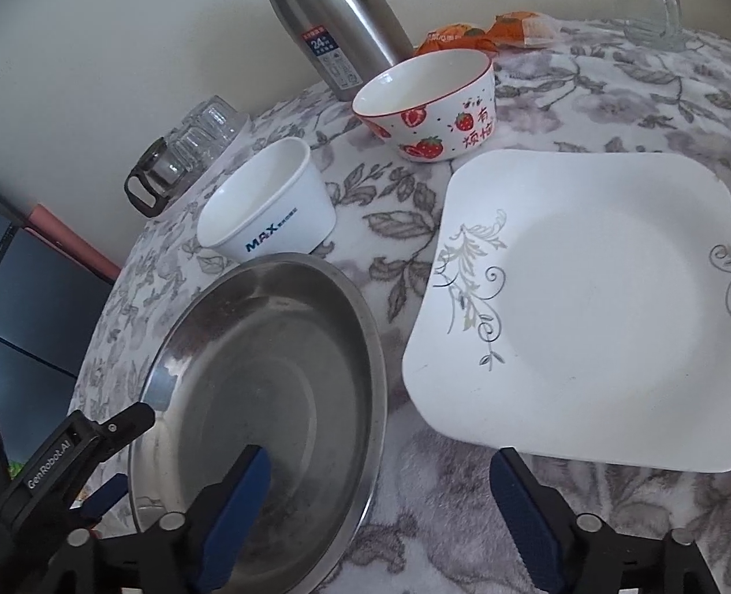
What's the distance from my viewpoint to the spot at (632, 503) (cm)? ~9.3 cm.
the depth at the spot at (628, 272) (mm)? ~141 mm.
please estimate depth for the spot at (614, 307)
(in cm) ~13.7 cm.
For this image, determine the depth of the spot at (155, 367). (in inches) ~10.1 in.
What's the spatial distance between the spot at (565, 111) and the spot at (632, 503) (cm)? ~27.6 cm.
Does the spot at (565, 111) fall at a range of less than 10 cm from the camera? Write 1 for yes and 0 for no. 0
